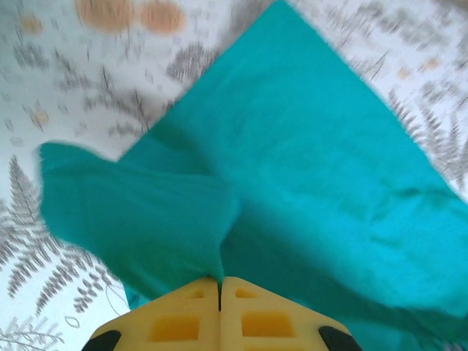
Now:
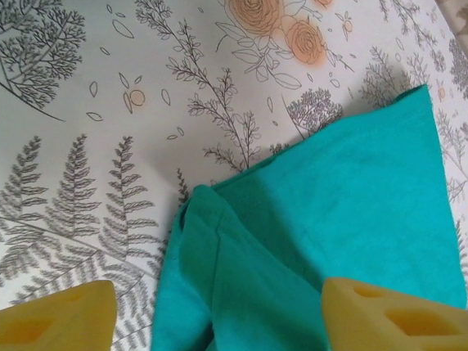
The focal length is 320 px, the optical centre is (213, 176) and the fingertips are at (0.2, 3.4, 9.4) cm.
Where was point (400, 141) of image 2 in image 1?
[283, 51]
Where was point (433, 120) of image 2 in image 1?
[303, 18]
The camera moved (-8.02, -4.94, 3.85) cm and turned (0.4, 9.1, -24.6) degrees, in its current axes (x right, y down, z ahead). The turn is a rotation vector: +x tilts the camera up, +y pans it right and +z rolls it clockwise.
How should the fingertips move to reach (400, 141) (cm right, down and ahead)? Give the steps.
Match in image 1: (283, 51)
Lens distortion: small
Corrected for the turn = (283, 51) rotated by (-0.4, -9.1, 24.6) degrees = (276, 86)
Parallax in x = 276 − 400 = -124 px
Pixels from centre = 276 − 213 = 63 px
Depth = (focal length × move right − pixels from centre × move ahead) / parallax = (320 × (-8.02) − 63 × 3.85) / (-124) = (-2566.4 − 242.55) / (-124) = -2808.95 / (-124) = 22.7 cm
Right of the camera ≈ 13.5 cm
Down from the camera ≈ -2.5 cm
Offset = (right, down, depth) − fingertips = (13.5, -2.5, 22.7) − (0.2, 3.4, 9.4) = (13.3, -5.9, 13.3) cm
Is that point where the fingertips would close? no
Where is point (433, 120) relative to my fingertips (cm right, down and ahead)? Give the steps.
Match in image 1: (303, 18)
Lens distortion: small
Corrected for the turn = (303, 18) rotated by (-0.4, -9.1, 24.6) degrees = (305, 67)
Parallax in x = 305 − 433 = -128 px
Pixels from centre = 305 − 213 = 92 px
Depth = (focal length × move right − pixels from centre × move ahead) / parallax = (320 × (-8.02) − 92 × 3.85) / (-128) = (-2566.4 − 354.2) / (-128) = -2920.6 / (-128) = 22.8 cm
Right of the camera ≈ 15.9 cm
Down from the camera ≈ -4.0 cm
Offset = (right, down, depth) − fingertips = (15.9, -4.0, 22.8) − (0.2, 3.4, 9.4) = (15.7, -7.4, 13.4) cm
Is that point where the fingertips would close? no
